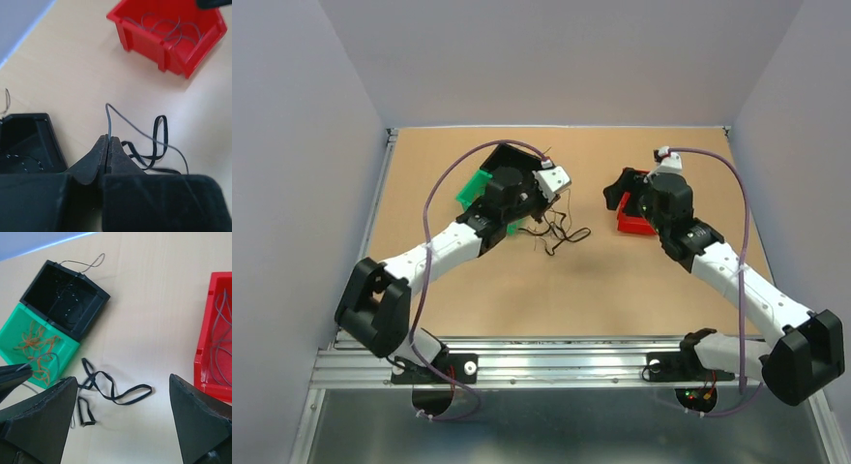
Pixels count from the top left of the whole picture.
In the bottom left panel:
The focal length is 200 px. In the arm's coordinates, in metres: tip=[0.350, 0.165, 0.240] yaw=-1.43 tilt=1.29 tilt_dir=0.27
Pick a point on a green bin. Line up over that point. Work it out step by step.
Green bin: at (5, 345)
Where the gripper would land: (179, 409)
Gap right in the picture ≈ -0.377 m
Gap up in the picture ≈ 0.160 m
Picture right, in the arm's axes = (cos(yaw), sin(yaw)) = (cos(-1.43), sin(-1.43)) = (0.140, -0.990)
Picture up, in the arm's axes = (-sin(yaw), cos(yaw)) = (0.990, 0.140)
Move = gap right × picture right + gap up × picture up = -0.377 × (0.140, -0.990) + 0.160 × (0.990, 0.140) = (0.106, 0.396) m
New position = tip + move = (0.350, 0.165) + (0.106, 0.396) = (0.456, 0.561) m
Length of the move = √(0.106² + 0.396²) = 0.410 m
Lined up already (within 0.02 m)? 0.410 ≥ 0.02, so no
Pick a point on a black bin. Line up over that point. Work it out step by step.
Black bin: at (94, 308)
Where the gripper would land: (179, 409)
Gap right in the picture ≈ -0.147 m
Gap up in the picture ≈ 0.211 m
Picture right, in the arm's axes = (cos(yaw), sin(yaw)) = (cos(-1.43), sin(-1.43)) = (0.140, -0.990)
Picture up, in the arm's axes = (-sin(yaw), cos(yaw)) = (0.990, 0.140)
Move = gap right × picture right + gap up × picture up = -0.147 × (0.140, -0.990) + 0.211 × (0.990, 0.140) = (0.188, 0.175) m
New position = tip + move = (0.350, 0.165) + (0.188, 0.175) = (0.538, 0.340) m
Length of the move = √(0.188² + 0.175²) = 0.257 m
Lined up already (within 0.02 m)? 0.257 ≥ 0.02, so no
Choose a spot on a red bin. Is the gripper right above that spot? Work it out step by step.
Red bin: at (204, 363)
Where the gripper would land: (179, 409)
Gap right in the picture ≈ 0.051 m
Gap up in the picture ≈ 0.056 m
Picture right, in the arm's axes = (cos(yaw), sin(yaw)) = (cos(-1.43), sin(-1.43)) = (0.140, -0.990)
Picture up, in the arm's axes = (-sin(yaw), cos(yaw)) = (0.990, 0.140)
Move = gap right × picture right + gap up × picture up = 0.051 × (0.140, -0.990) + 0.056 × (0.990, 0.140) = (0.063, -0.043) m
New position = tip + move = (0.350, 0.165) + (0.063, -0.043) = (0.413, 0.122) m
Length of the move = √(0.063² + (-0.043)²) = 0.076 m
Lined up (within 0.02 m)? 0.076 ≥ 0.02, so no
